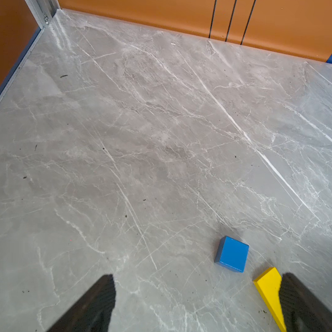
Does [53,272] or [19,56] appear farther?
[19,56]

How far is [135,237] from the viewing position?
27.3 centimetres

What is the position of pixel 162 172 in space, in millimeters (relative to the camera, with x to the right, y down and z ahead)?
(-2, 9, 307)

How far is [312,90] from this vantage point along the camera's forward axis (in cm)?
37.0

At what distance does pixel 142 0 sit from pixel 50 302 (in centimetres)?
49.1

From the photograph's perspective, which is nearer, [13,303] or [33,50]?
[13,303]

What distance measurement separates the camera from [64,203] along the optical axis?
29.3 cm

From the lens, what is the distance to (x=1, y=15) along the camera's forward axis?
394 millimetres

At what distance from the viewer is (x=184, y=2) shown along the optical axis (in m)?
0.41

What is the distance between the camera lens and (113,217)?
0.28 metres

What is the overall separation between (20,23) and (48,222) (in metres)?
0.37

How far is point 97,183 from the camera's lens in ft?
0.99

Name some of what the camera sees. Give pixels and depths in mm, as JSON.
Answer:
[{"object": "dark blue cube", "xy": [231, 253], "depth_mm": 232}, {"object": "yellow block", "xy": [270, 293], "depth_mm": 226}]

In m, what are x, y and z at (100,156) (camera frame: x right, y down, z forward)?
(-0.092, -0.012, 0.319)

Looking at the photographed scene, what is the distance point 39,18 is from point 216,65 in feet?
1.24

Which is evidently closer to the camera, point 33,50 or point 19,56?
point 33,50

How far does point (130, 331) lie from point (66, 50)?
422 mm

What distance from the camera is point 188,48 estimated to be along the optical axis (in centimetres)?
41.3
